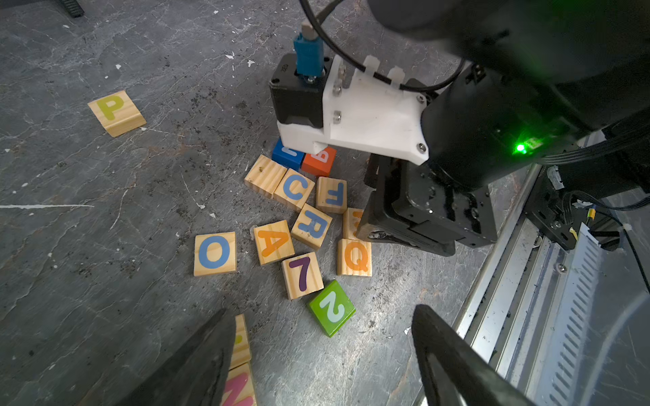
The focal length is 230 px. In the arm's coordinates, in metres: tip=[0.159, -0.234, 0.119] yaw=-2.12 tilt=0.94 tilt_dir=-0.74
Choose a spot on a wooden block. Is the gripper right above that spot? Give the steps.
Wooden block: at (116, 112)
Where the gripper would land: (292, 317)
Offset right in the picture ≈ -0.168 m
Offset up in the picture ≈ 0.153 m
Picture right, in the arm's axes = (cos(yaw), sin(yaw)) = (cos(-2.12), sin(-2.12)) = (-0.522, -0.853)
Picture up, in the arm's axes = (-sin(yaw), cos(yaw)) = (0.853, -0.522)
Move = offset right × picture right + offset up × picture up = -0.168 × (-0.522, -0.853) + 0.153 × (0.853, -0.522) = (0.218, 0.063) m
New position = tip + move = (0.159, -0.234) + (0.218, 0.063) = (0.377, -0.171) m
Length of the move = √(0.218² + 0.063²) = 0.227 m
Lined up (within 0.02 m)? 0.227 ≥ 0.02, so no
